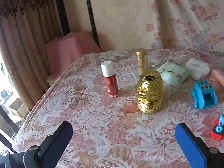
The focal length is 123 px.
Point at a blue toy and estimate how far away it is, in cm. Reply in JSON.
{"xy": [204, 94], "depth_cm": 27.7}
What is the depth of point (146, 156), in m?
0.22
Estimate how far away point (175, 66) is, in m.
0.40
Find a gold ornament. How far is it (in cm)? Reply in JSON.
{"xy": [150, 93], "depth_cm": 29.5}
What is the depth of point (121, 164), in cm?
21.4
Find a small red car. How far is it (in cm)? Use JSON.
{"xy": [219, 126], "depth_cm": 19.7}
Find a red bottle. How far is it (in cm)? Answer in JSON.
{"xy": [109, 79], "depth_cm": 35.6}
